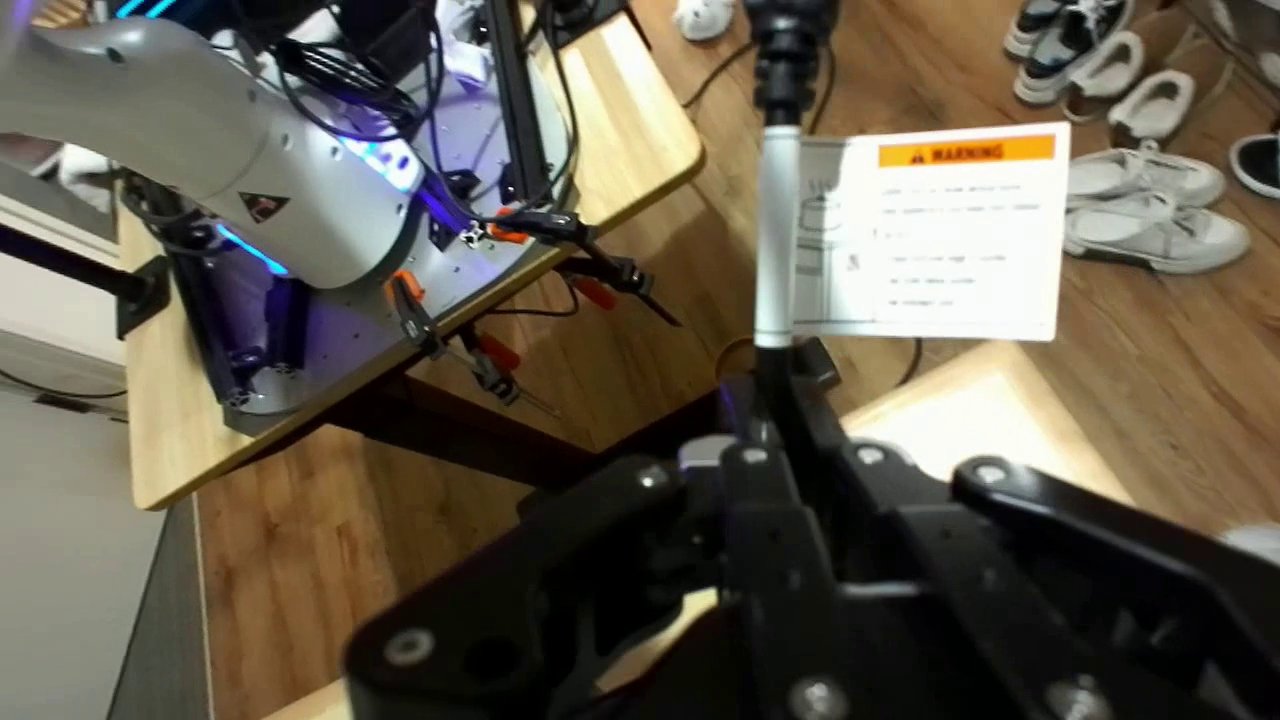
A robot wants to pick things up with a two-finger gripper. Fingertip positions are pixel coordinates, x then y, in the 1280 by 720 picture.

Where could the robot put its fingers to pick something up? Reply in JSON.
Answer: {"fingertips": [[395, 339], [446, 301]]}

